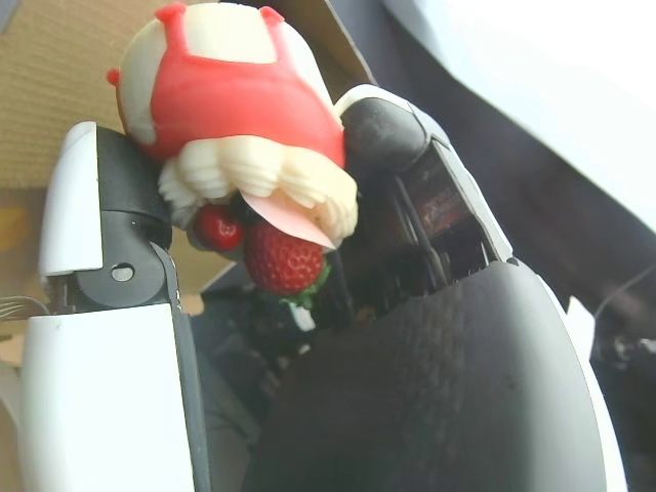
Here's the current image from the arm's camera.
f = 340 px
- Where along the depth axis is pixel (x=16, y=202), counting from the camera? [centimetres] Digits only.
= 29.4
